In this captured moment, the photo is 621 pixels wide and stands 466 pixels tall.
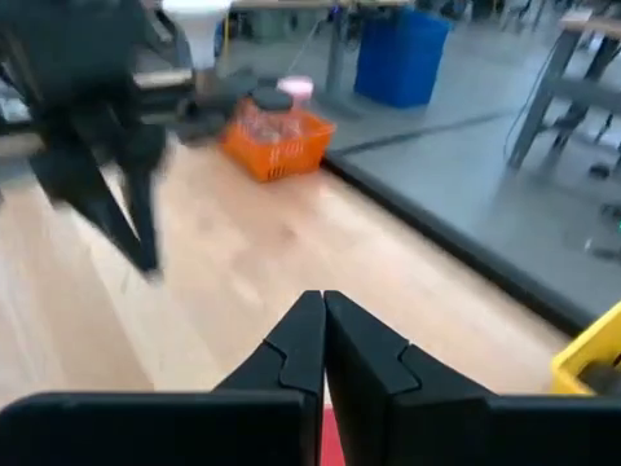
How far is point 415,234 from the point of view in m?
0.455

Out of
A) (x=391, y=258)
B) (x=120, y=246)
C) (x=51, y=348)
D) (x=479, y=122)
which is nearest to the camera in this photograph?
(x=120, y=246)

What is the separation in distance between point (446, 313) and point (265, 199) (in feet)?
0.755

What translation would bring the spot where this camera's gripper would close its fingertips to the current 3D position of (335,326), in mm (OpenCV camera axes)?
(2, 0, -24)

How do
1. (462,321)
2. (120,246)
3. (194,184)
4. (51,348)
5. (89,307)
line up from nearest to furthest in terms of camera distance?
(120,246)
(51,348)
(89,307)
(462,321)
(194,184)

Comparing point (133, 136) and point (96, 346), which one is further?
point (96, 346)

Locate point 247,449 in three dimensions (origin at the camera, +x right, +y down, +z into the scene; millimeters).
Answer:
(-5, 19, 36)

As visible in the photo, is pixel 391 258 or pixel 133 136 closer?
pixel 133 136

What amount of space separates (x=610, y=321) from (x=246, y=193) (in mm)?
353

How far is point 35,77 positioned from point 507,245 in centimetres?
206.9

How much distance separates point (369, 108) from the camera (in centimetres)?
325.6

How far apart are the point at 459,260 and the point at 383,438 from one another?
15.23 inches

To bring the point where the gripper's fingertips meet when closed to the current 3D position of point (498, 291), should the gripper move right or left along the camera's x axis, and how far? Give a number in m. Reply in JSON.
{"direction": "right", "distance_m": 0.169}

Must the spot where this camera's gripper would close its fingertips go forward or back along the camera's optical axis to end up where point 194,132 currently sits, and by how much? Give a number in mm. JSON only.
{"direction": "forward", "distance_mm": 160}

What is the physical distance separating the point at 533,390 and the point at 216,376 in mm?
227

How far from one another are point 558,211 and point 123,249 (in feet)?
8.125

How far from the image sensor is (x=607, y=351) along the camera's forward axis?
319 mm

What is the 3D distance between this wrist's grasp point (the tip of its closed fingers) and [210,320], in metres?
0.238

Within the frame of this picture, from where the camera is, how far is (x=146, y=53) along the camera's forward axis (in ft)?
0.634

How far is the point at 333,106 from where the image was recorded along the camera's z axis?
10.441 ft

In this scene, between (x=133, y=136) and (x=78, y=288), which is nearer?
(x=133, y=136)

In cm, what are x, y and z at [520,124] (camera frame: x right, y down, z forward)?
(155.2, -80.3, 321.7)

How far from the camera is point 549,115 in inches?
107.62

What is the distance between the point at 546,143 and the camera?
3.016 m

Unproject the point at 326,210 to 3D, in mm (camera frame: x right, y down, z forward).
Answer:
(17, -26, 477)

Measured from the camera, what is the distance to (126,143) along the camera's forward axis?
22.8cm

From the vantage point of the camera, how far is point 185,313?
1.081ft
